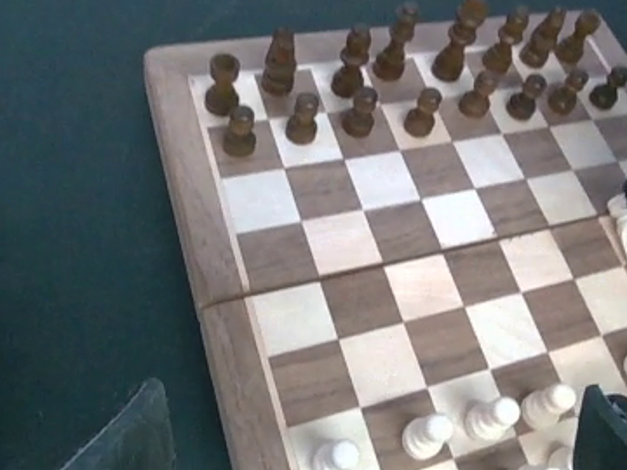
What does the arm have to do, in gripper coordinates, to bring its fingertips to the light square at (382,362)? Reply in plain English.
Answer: You'd move 0.1 centimeters right, 11.7 centimeters down and 15.7 centimeters forward.
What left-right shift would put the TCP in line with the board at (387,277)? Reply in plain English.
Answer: It's 0.3 centimeters right.
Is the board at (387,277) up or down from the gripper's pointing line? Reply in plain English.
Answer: For pointing at the board at (387,277), the required vertical shift in gripper coordinates is down.
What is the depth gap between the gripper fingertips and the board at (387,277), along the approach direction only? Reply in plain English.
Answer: I'd say 19.1 centimeters.
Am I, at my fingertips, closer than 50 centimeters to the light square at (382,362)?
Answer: yes
